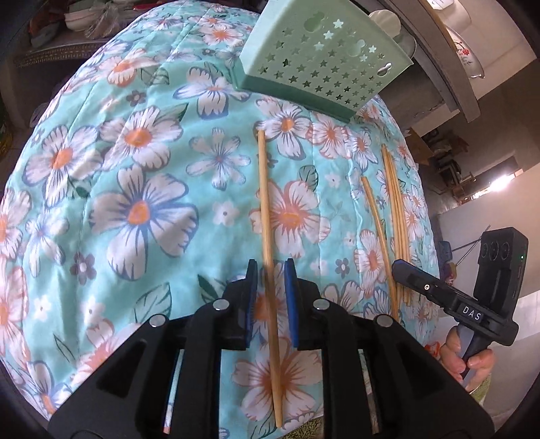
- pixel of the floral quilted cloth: (141, 188)
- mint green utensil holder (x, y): (321, 57)
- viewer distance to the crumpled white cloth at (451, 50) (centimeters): no crumpled white cloth visible
